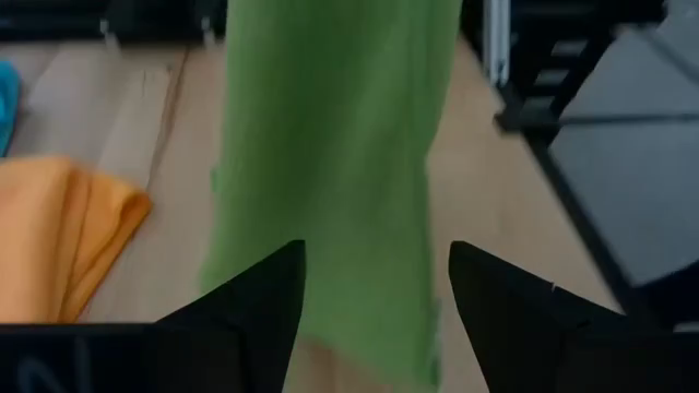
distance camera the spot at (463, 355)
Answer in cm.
21.2
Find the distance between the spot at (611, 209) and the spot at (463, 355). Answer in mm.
1308
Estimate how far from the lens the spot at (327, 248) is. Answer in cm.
19.7
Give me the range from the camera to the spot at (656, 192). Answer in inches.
50.2
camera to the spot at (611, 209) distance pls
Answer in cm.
121.9
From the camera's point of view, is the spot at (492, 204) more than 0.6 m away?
No.
